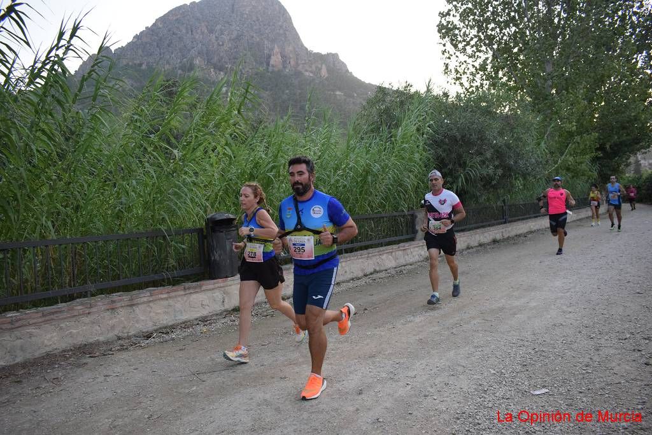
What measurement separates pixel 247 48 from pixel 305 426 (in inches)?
245

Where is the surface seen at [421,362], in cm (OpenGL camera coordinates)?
(90, -137, -435)

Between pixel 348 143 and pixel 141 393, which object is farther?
pixel 348 143

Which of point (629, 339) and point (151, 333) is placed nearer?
point (629, 339)

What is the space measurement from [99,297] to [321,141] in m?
5.33

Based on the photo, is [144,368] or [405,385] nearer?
[405,385]

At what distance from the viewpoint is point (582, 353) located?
430 cm

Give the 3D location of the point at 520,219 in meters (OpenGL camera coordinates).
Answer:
(8.39, -0.08, -19.89)

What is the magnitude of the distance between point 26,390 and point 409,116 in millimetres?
10191

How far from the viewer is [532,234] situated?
64.1 feet

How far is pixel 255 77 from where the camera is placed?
7.27 meters

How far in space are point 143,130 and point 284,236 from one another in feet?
9.71

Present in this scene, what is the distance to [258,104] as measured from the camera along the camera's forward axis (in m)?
7.19

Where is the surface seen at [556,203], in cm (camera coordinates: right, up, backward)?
(599, 36, -1200)

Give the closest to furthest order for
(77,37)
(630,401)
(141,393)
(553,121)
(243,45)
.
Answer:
(630,401) < (141,393) < (77,37) < (243,45) < (553,121)

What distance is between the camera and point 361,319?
627 centimetres

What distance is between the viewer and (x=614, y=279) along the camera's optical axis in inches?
307

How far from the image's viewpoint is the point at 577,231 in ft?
62.4

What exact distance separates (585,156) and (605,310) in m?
20.6

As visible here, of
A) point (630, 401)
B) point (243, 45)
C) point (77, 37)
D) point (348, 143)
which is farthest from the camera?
point (348, 143)

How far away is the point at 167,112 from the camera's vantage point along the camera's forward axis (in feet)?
20.2

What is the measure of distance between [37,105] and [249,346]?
3346mm

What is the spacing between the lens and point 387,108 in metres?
15.1
